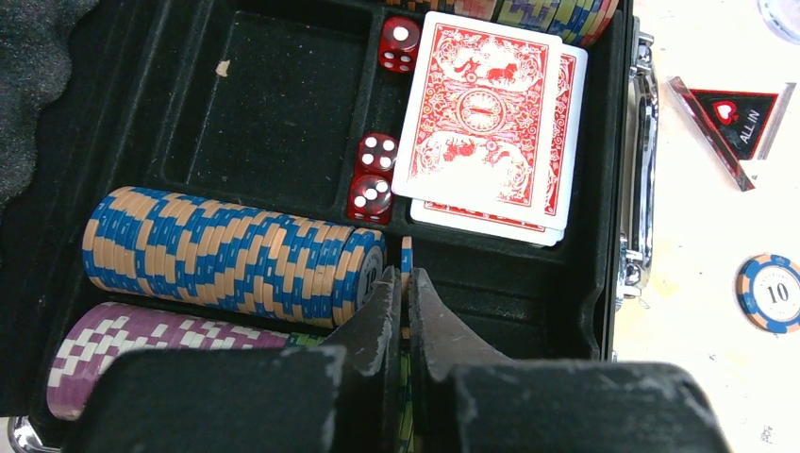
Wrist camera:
Input: For alignment with the dice located at (398,47), what lateral step should the arm take?
Output: 4 millimetres left.
Input: Distance of the black case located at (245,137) from the gripper fingertips?
Output: 101 millimetres.
Input: Distance the end effector must still advance to draw level with the dice located at (398,47)?
Output: 95 millimetres.
